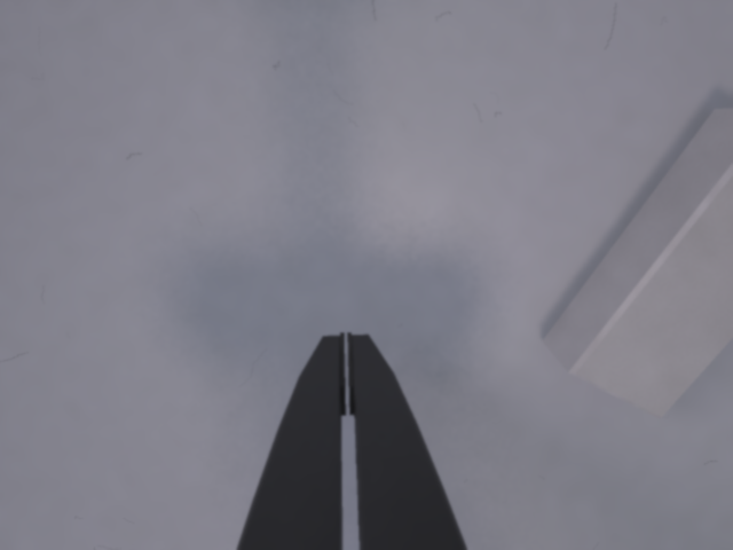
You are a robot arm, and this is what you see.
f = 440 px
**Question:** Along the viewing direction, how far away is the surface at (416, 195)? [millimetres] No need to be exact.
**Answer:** 141 mm.

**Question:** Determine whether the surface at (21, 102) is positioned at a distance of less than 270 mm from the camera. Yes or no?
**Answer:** Yes.

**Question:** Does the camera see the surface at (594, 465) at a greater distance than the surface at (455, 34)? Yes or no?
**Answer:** Yes.

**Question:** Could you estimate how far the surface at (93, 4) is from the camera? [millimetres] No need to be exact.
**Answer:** 122 mm.

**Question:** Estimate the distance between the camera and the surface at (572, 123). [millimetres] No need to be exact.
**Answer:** 134 mm.

